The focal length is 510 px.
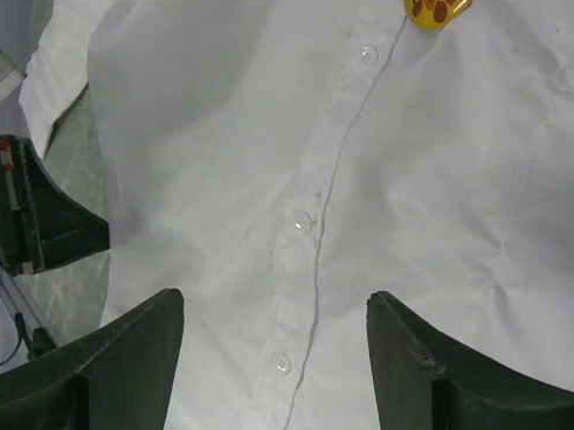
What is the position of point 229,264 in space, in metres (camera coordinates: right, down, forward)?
(-0.036, 0.031, 0.318)

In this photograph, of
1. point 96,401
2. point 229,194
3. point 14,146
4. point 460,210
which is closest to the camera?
point 96,401

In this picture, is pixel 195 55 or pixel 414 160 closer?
pixel 414 160

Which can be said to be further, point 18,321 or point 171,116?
point 18,321

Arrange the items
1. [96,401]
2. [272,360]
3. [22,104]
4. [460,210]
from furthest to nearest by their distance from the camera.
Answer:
1. [22,104]
2. [272,360]
3. [460,210]
4. [96,401]

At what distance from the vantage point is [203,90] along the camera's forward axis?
35.1cm

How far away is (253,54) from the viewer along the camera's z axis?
0.315m

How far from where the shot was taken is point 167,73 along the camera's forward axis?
0.340 meters

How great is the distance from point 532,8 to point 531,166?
2.31 inches

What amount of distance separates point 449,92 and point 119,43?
210 mm

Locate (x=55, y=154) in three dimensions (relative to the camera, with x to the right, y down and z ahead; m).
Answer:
(-0.265, -0.068, 0.587)

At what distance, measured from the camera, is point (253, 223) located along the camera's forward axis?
0.302m

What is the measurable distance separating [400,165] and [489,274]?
0.063 meters

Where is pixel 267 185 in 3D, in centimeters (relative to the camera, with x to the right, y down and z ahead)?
(-1.1, -1.7, 29.8)

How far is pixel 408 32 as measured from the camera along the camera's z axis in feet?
0.756

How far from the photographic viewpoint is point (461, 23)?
0.692ft

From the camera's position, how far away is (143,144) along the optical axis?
37.5cm

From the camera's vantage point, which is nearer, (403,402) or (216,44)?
(403,402)

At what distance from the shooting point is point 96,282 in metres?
0.501

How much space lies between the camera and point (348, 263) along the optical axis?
24.8cm

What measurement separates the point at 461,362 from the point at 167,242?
310mm

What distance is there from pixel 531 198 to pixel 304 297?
12.5cm
